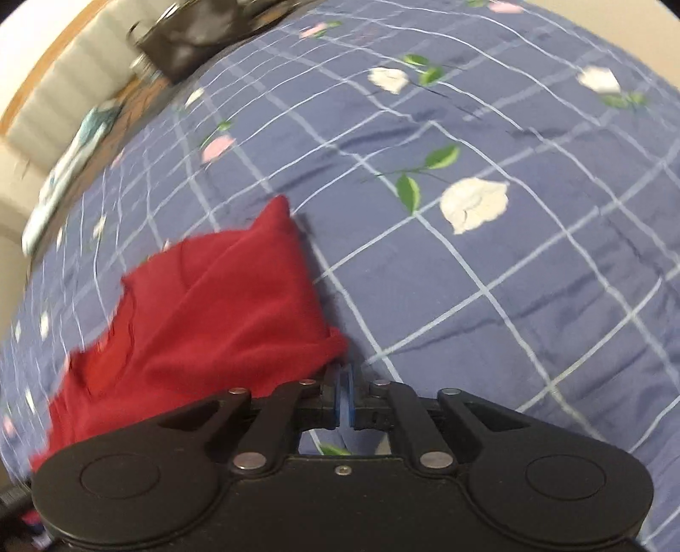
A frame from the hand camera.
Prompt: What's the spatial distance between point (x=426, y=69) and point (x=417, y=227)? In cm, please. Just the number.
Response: 18.6

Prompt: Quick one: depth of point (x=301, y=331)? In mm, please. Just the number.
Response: 175

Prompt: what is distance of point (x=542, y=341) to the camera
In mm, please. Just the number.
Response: 142

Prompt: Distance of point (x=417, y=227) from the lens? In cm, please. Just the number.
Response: 19.1

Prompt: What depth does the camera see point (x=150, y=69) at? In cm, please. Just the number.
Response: 87.4

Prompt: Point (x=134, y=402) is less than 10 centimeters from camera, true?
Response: No.

